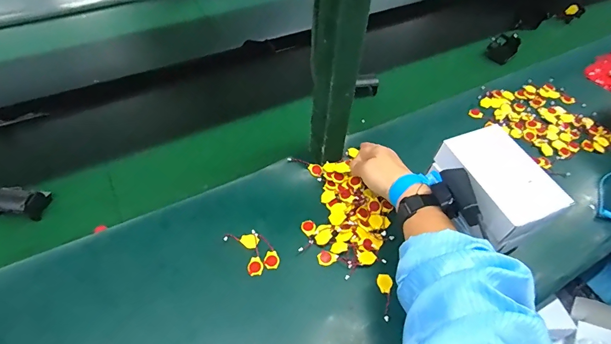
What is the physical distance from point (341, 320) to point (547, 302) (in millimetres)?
379

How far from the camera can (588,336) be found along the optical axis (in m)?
0.558

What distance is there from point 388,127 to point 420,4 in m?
0.527

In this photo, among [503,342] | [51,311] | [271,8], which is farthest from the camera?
[271,8]

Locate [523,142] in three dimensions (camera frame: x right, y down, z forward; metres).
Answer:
(0.399, -0.054, 0.642)

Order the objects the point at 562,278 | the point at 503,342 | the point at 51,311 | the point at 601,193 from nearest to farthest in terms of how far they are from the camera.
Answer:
the point at 503,342 → the point at 51,311 → the point at 562,278 → the point at 601,193

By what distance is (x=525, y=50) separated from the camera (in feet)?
2.693

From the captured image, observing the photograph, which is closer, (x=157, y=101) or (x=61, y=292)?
(x=61, y=292)

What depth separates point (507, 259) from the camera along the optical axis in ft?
1.050

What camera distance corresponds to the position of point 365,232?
49.4 centimetres

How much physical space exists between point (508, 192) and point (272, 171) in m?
0.322

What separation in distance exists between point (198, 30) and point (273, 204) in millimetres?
581

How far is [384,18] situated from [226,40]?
410 millimetres

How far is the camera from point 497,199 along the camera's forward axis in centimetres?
41.3

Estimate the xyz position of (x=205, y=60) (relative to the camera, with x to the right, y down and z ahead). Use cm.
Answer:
(-20.9, -23.1, 73.3)

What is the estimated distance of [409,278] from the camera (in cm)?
35.5

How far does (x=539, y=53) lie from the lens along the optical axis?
82.4 centimetres

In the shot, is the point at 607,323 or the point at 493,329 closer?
the point at 493,329

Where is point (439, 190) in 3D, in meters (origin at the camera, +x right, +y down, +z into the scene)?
(0.156, 0.022, 0.410)

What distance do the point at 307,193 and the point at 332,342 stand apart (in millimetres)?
207

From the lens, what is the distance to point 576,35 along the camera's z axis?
2.926ft

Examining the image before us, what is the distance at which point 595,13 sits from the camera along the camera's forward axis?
968 mm

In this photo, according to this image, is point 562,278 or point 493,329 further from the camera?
point 562,278
